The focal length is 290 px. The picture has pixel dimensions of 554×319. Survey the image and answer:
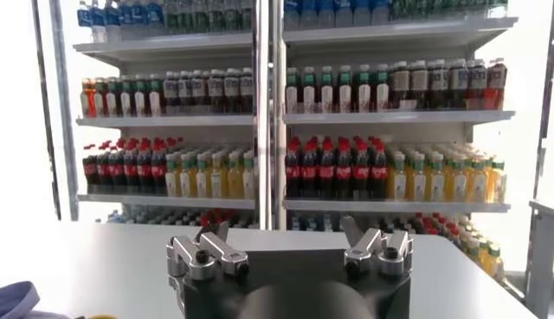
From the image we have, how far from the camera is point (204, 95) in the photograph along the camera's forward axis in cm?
127.0

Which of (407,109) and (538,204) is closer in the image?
(538,204)

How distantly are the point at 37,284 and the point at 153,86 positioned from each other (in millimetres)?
989

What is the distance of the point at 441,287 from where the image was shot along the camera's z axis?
463 millimetres

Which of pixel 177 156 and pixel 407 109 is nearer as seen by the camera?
pixel 407 109

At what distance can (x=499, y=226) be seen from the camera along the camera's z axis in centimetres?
132.2

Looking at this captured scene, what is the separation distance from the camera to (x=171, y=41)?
123.5 centimetres

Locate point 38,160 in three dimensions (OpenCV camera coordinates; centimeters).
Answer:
(-179.0, -1.6, 210.9)

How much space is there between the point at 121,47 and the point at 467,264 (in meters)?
1.496

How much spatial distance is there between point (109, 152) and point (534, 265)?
5.702ft

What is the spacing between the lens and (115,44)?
1.298 metres

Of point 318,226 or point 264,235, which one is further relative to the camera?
point 318,226

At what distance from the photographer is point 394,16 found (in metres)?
1.150

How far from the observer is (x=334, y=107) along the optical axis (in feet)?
3.923

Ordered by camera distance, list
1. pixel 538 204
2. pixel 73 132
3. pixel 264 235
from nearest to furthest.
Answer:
pixel 264 235 < pixel 538 204 < pixel 73 132

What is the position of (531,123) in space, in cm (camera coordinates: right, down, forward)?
(124.4, -19.5, 141.1)

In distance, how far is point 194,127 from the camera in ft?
5.223

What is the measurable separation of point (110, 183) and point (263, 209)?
0.788m

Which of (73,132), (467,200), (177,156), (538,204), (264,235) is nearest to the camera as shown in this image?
(264,235)

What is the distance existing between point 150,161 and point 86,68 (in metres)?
1.165

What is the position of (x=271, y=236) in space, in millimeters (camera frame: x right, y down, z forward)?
(-20, 171, 674)

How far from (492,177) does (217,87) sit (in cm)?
116.3

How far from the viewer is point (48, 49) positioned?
1.972 m
